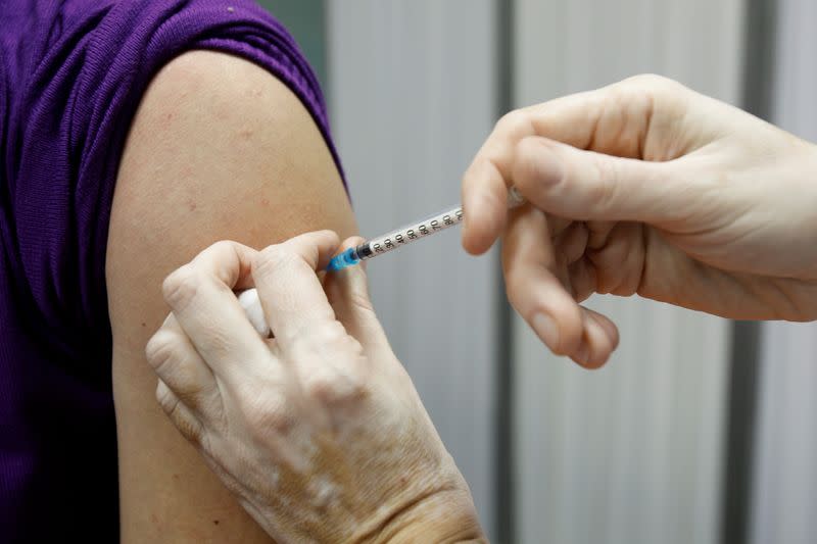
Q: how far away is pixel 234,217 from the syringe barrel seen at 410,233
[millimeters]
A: It comes to 68 mm.
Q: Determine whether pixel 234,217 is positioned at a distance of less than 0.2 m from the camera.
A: Nope
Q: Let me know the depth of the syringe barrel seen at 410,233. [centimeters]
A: 40.6 cm, roughly.
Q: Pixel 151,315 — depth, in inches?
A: Pixel 151,315 sits about 16.1 in away.
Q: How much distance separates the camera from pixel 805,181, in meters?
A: Its depth is about 0.399 m.
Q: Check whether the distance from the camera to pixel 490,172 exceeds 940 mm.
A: Nope
